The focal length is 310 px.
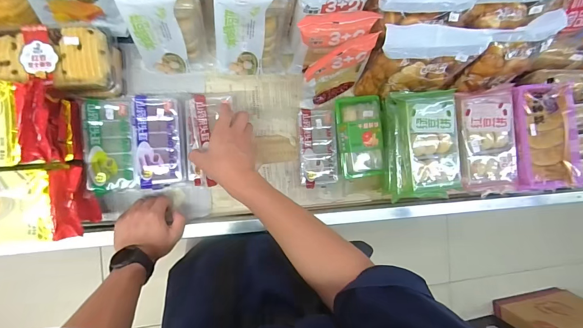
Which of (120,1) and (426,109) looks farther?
(426,109)

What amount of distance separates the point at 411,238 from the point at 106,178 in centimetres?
148.9

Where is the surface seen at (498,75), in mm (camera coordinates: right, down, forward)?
(389, -167, 600)

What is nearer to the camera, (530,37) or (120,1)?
(120,1)

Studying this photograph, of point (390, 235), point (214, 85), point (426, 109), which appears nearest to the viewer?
point (426, 109)

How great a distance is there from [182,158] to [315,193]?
0.281 meters

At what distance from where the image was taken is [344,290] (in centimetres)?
36.7

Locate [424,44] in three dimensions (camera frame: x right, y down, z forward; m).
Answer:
(0.217, -0.196, 0.514)

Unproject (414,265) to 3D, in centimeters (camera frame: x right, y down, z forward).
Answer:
(62.7, 51.7, 163.7)

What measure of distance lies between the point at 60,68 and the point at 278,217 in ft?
1.401

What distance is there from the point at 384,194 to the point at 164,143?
0.443 metres

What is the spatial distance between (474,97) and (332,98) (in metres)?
0.254

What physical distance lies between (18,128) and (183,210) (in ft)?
0.998

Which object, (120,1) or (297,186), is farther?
(297,186)

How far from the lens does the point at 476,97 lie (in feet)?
1.805

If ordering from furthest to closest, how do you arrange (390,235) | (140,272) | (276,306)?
1. (390,235)
2. (140,272)
3. (276,306)

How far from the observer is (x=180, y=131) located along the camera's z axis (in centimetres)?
56.6

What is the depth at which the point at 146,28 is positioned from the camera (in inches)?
18.95

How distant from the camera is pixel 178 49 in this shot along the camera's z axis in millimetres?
547

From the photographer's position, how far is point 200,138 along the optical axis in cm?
55.1

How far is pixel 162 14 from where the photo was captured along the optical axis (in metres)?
0.465

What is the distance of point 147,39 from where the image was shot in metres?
0.502

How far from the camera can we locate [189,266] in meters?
0.563
